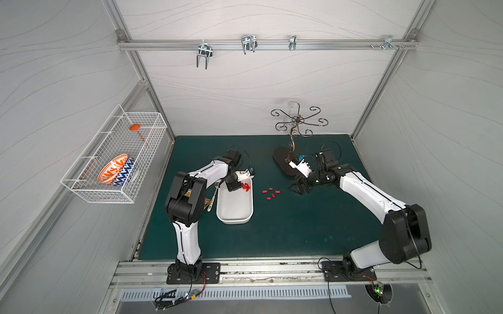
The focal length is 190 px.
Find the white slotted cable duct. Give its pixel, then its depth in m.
(332, 292), 0.721 m
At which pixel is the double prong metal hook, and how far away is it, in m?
(205, 50), 0.794 m
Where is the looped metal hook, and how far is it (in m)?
(250, 42), 0.779 m
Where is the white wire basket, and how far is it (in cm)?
(112, 167), 66.2 cm
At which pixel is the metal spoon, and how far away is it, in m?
(208, 208), 0.916 m
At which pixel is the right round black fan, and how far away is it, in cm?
(382, 293), 72.8 cm
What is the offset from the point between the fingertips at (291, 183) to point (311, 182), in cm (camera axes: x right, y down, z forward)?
6.2, -1.8, -9.6
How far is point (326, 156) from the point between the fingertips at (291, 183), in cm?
22.2
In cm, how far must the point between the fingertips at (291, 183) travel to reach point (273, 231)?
23.4
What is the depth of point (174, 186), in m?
0.541
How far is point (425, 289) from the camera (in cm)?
72.5
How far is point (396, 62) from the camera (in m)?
0.884
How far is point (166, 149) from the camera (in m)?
1.211
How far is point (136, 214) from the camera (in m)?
0.898
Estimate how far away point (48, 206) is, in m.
0.512
